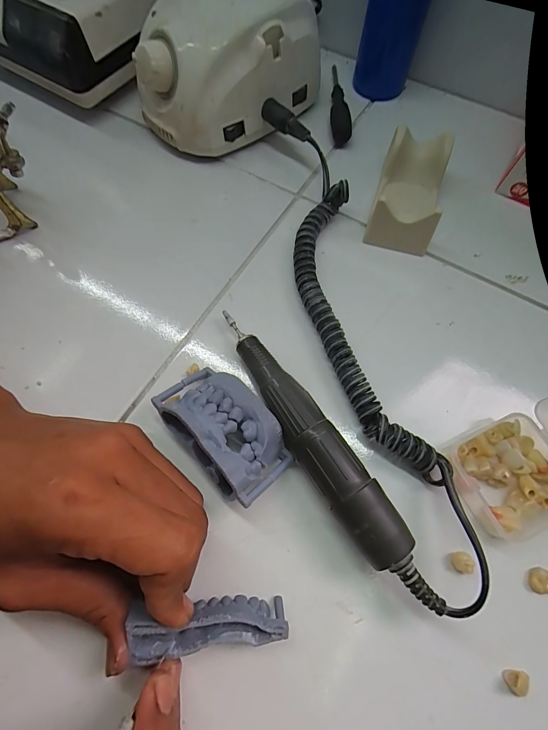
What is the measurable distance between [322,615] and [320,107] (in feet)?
1.264

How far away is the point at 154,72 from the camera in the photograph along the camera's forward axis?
0.226m

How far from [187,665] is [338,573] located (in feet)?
0.285

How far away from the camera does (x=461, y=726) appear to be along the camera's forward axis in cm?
15.5

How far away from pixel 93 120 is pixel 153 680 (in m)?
0.390

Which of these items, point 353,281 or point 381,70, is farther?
point 381,70

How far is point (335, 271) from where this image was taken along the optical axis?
0.254 meters

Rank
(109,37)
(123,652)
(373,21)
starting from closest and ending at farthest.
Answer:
(123,652) < (109,37) < (373,21)

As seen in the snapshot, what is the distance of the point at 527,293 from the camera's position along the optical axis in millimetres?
240

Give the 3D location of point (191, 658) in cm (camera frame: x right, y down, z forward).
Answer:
(-4.1, 14.6, 16.4)

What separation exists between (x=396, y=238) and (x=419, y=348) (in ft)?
0.292

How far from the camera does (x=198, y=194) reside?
12.67 inches

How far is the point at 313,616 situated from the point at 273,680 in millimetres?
34

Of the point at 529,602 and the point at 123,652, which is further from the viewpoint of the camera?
the point at 529,602

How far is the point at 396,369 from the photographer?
0.937 ft

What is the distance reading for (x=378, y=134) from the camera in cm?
30.1

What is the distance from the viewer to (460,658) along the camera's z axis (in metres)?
0.164

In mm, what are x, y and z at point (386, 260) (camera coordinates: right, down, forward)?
(86, -80, 252)

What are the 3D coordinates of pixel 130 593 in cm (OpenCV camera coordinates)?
(-6.8, 10.8, 15.6)

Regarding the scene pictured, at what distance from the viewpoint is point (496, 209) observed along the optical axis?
26.3 centimetres

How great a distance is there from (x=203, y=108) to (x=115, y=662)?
1.102 feet

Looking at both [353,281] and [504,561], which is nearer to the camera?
[504,561]

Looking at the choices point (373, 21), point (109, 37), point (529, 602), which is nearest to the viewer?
point (529, 602)
